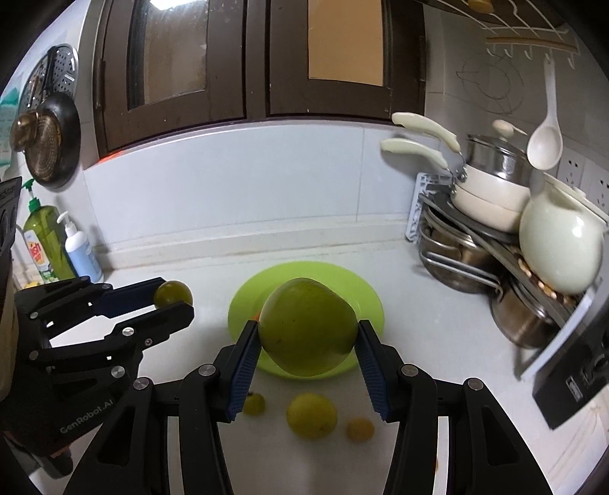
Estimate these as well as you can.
**closer to camera: the point at (165, 344) or the point at (213, 161)? Answer in JSON.**
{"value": "point at (165, 344)"}

**Please identify which of the tomato at pixel (173, 292) and the plate at pixel (243, 304) is nearest the camera. Answer in JSON.**
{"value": "tomato"}

**Camera distance of the point at (263, 98) (m)? Answer in JSON.**
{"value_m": 0.375}

**What's the distance between the tomato at pixel (173, 292) and the point at (213, 161) (m)? Answer in JSON.**
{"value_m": 0.321}

